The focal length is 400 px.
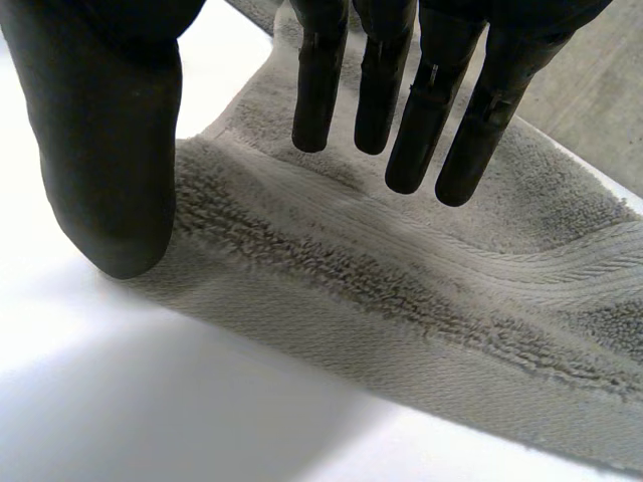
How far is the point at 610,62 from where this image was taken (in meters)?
0.60

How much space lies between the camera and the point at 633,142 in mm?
591

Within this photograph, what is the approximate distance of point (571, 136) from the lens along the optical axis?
0.65 meters

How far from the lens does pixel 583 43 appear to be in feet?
2.03

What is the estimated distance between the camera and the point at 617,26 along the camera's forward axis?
0.59m

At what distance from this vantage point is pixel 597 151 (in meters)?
0.63

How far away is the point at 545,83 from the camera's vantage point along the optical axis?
0.67 m

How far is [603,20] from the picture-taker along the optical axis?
59.9cm

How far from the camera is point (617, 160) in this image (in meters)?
0.61
